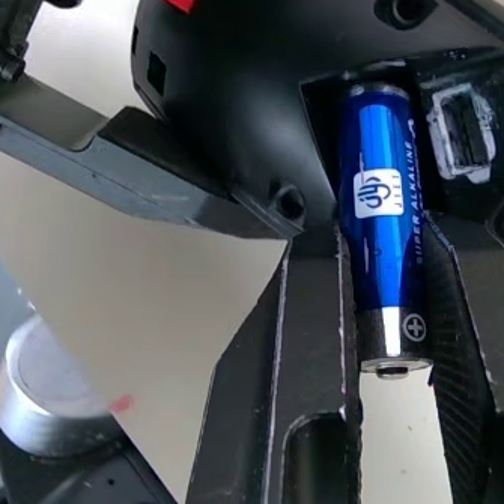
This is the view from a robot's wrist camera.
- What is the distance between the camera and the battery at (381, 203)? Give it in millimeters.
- about 96 mm
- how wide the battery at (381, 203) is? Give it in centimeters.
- about 1.3 cm
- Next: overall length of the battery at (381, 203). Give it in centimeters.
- about 4.9 cm
